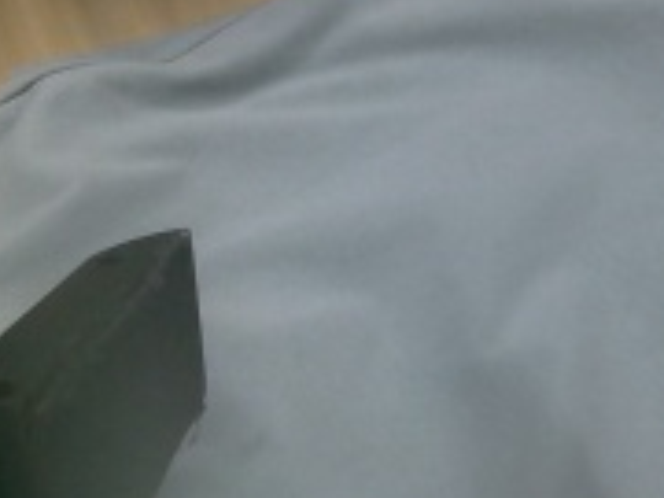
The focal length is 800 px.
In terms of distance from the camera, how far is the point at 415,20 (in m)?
0.265

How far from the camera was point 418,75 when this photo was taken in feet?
0.824

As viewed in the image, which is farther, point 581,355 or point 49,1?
point 49,1

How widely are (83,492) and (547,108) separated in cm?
18.7

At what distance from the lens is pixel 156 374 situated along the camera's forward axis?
92 mm

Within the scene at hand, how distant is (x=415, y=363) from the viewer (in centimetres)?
18.6

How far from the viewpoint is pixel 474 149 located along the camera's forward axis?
22.4cm

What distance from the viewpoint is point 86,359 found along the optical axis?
76 mm

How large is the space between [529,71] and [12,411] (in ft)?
0.676

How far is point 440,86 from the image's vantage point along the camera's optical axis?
24.6 cm

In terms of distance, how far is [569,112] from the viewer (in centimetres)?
22.7

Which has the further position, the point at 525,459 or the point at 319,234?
the point at 319,234

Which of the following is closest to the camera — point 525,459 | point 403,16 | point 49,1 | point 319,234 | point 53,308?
point 53,308

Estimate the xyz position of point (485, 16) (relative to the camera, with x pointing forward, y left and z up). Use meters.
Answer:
(0.258, -0.051, 0.077)

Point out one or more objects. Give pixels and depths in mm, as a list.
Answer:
- shirt (485,149): 224 mm

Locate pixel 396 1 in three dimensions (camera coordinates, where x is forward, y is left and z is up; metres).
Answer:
(0.269, -0.022, 0.084)

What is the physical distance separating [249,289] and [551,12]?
132mm

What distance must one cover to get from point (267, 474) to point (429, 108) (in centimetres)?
11.8
